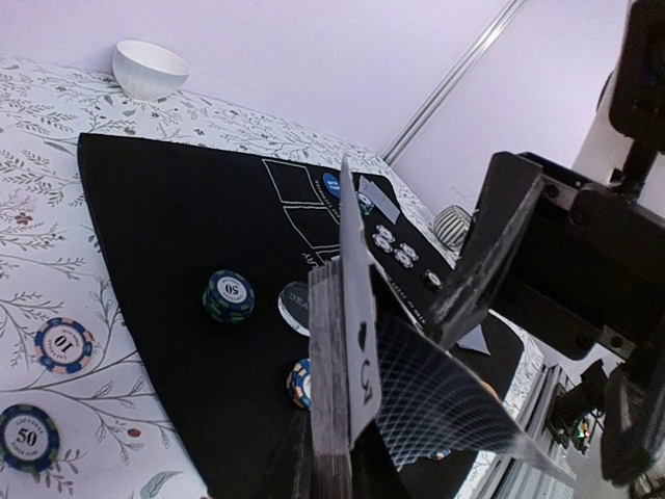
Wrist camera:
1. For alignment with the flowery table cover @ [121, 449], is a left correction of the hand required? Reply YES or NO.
YES.
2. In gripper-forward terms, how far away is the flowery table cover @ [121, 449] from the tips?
28mm.
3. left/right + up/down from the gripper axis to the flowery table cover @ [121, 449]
Left 121mm, then down 87mm.
